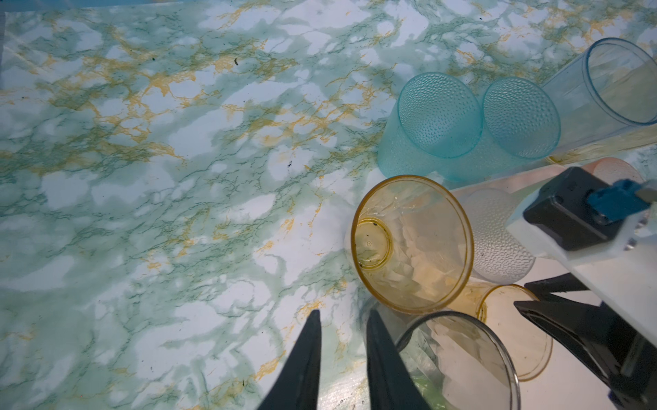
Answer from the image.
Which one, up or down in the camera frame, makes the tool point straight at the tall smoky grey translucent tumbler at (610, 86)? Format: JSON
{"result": "up"}
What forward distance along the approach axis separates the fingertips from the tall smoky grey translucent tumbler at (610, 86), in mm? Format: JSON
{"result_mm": 191}
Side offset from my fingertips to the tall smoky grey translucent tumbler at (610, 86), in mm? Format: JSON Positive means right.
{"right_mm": 279}
